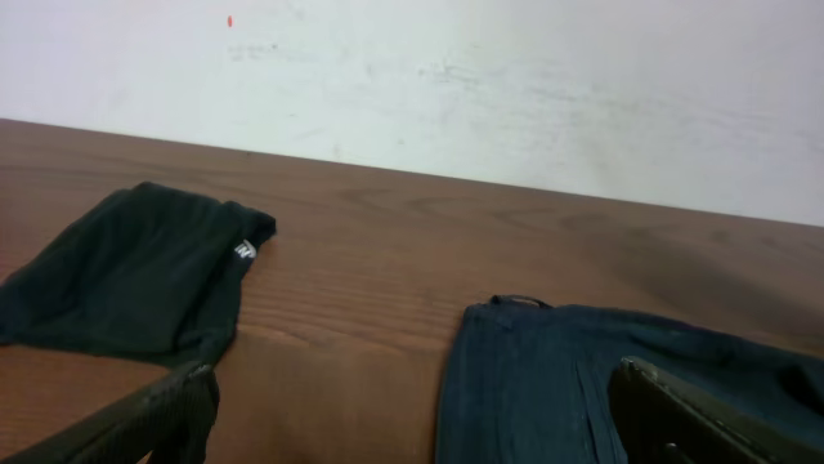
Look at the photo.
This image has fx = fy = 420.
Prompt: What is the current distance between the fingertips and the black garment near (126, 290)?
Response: around 29.3 cm

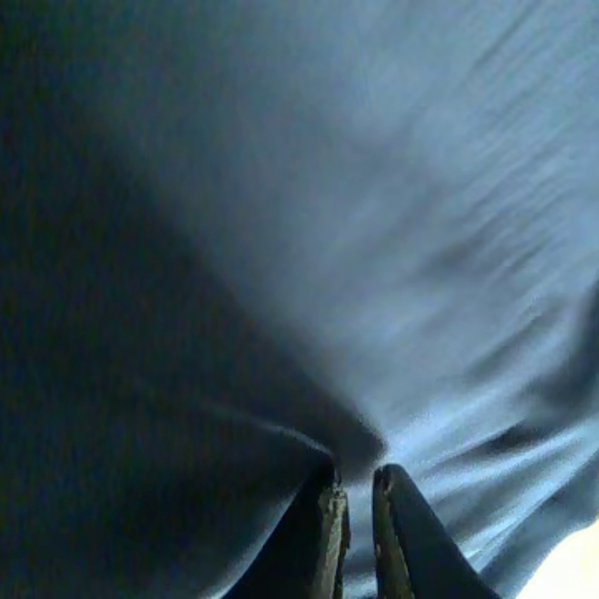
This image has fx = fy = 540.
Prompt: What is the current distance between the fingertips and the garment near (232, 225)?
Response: around 5.2 cm

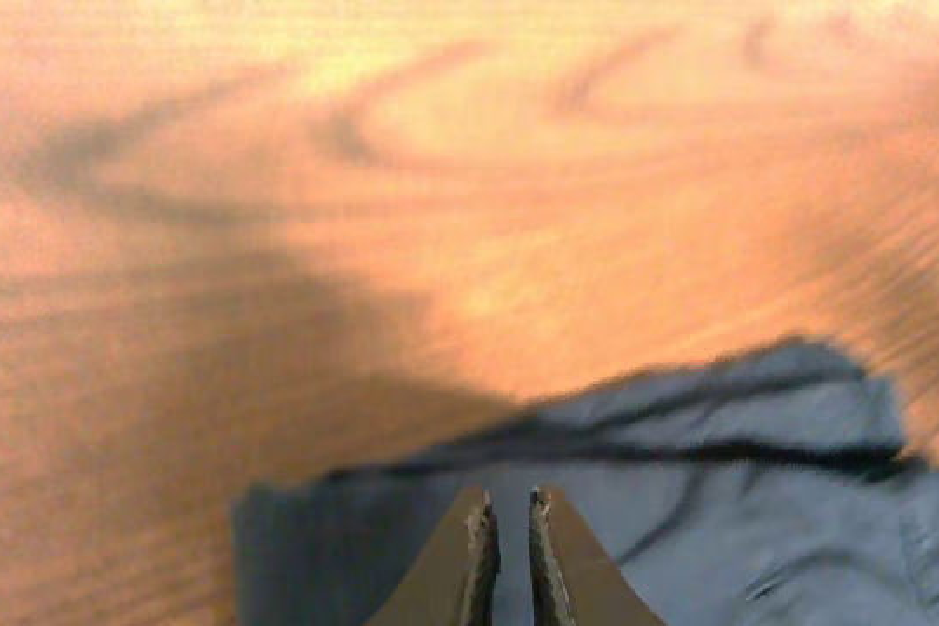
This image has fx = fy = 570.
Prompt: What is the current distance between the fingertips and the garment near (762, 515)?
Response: around 14.2 cm

